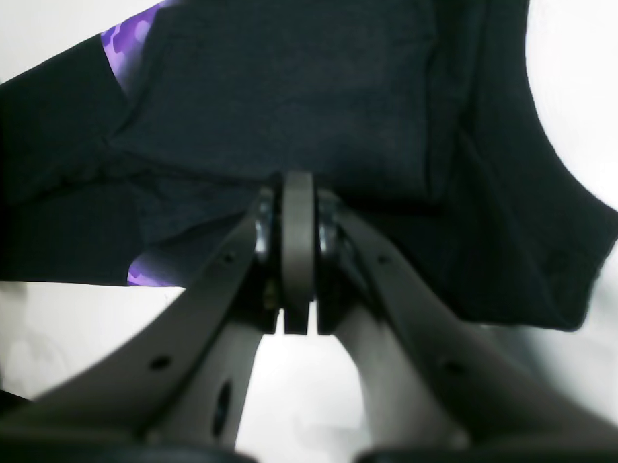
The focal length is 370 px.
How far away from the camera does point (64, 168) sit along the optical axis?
287 mm

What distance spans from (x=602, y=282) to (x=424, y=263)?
6.6 cm

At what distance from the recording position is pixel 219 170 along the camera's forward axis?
215 millimetres

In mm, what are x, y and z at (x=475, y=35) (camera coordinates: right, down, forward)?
(69, -81, 154)

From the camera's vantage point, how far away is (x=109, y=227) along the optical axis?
0.270 metres

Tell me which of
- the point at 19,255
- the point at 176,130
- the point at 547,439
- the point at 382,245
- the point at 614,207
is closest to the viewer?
the point at 547,439

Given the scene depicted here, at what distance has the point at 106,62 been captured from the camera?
0.878ft

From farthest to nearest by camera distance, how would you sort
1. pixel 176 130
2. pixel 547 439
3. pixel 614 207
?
pixel 176 130
pixel 614 207
pixel 547 439

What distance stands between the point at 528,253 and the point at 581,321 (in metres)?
0.032

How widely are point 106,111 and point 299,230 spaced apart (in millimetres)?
240

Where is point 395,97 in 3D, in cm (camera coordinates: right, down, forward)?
(3.9, -6.1, 16.8)

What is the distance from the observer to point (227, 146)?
0.212m

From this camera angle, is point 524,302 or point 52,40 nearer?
point 524,302

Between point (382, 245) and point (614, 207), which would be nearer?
point (382, 245)

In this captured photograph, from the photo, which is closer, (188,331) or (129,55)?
(188,331)

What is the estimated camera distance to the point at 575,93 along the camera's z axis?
144 mm

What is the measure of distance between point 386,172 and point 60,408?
146mm

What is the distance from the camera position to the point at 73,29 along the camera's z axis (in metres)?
0.296

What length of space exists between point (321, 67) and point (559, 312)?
0.152 m

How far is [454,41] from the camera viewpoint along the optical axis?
0.515 feet

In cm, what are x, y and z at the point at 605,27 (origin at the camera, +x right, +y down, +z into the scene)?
(11.2, -7.7, 13.9)

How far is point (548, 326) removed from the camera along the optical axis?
0.479 feet

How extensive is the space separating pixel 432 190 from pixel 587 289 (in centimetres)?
7.0
